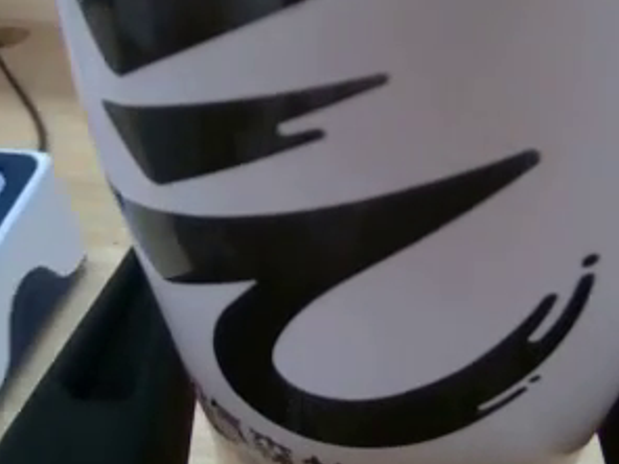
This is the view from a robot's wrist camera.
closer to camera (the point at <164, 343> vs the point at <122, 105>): The point at <122, 105>
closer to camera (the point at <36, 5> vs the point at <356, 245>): The point at <356, 245>
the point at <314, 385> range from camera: 74 millimeters
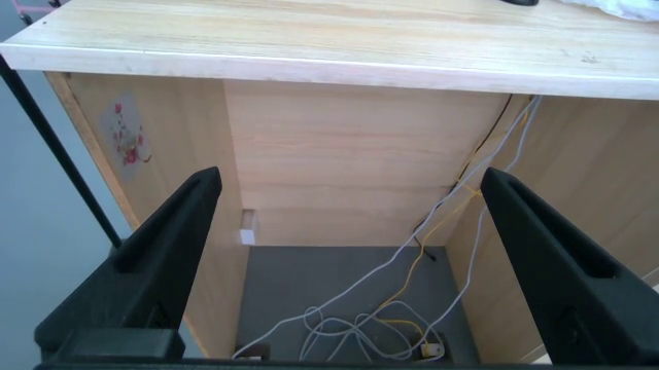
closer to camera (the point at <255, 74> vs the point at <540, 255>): The point at <540, 255>
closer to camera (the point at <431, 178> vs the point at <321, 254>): The point at <431, 178>
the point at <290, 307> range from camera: 1153 millimeters
